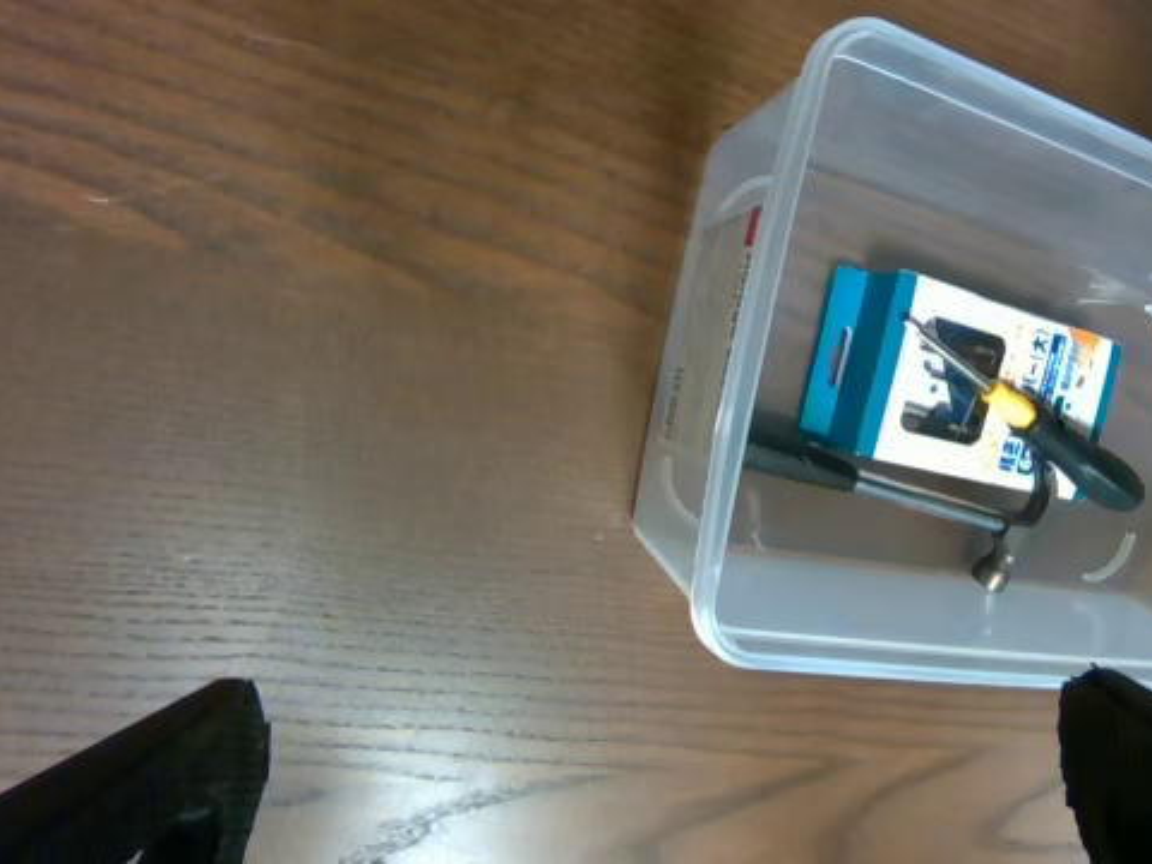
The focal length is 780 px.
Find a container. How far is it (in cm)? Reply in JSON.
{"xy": [910, 164], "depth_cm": 30.9}
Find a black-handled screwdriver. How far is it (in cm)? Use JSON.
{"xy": [1102, 476], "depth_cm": 34.0}
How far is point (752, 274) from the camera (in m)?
0.204
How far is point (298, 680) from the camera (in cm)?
26.9
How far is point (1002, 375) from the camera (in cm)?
32.7
